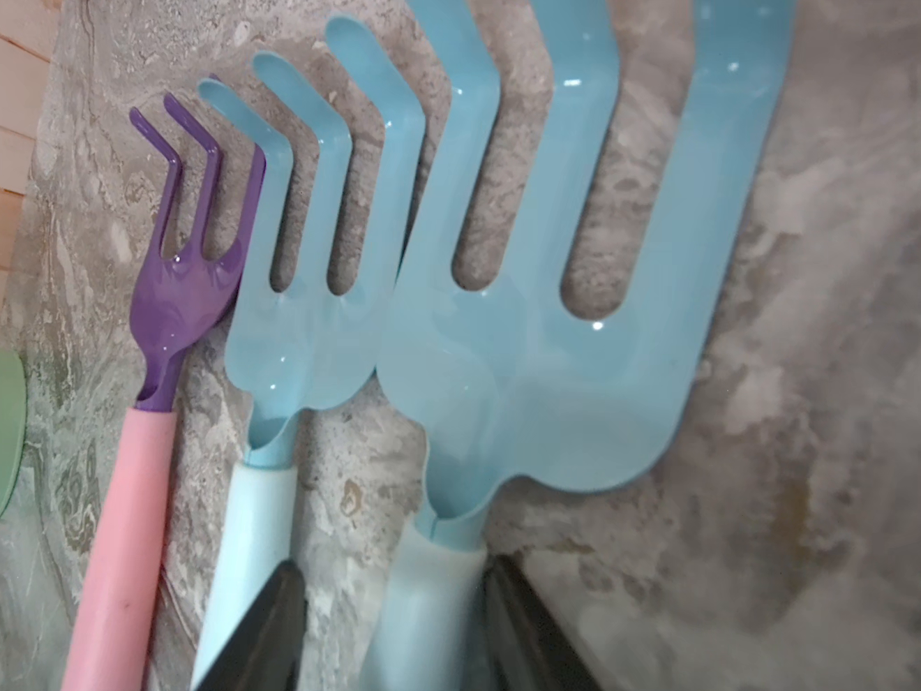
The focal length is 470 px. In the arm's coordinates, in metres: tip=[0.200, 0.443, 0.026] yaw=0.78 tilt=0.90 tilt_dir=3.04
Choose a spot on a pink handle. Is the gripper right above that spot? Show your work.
Pink handle: at (123, 571)
Spot straight below the gripper: (402, 587)
Offset right in the image: about -0.121 m
Offset up in the image: about -0.020 m, after correcting for the viewing angle (in raw pixels, the point is above the landing spot)
Image right, in the arm's axes = (cos(yaw), sin(yaw)) = (cos(0.78), sin(0.78)) = (0.711, 0.703)
Image up, in the arm's axes = (-sin(yaw), cos(yaw)) = (-0.703, 0.711)
Move = offset right * image right + offset up * image up = -0.121 * (0.711, 0.703) + (-0.020) * (-0.703, 0.711) = (-0.072, -0.099) m
Target = tip + move = (0.200, 0.443) + (-0.072, -0.099) = (0.128, 0.344) m
Length of the move = sqrt((-0.072)^2 + (-0.099)^2) = 0.122 m
Lined up (within 0.02 m)? 0.122 >= 0.02, so no
